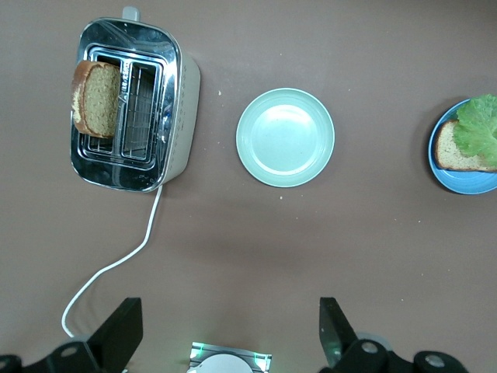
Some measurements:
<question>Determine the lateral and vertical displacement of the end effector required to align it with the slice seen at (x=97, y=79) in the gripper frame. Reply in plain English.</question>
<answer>You'd move 20.2 cm left and 19.2 cm up.</answer>
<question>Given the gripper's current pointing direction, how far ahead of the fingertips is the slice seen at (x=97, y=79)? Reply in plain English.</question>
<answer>The slice seen at (x=97, y=79): 26.5 cm.</answer>
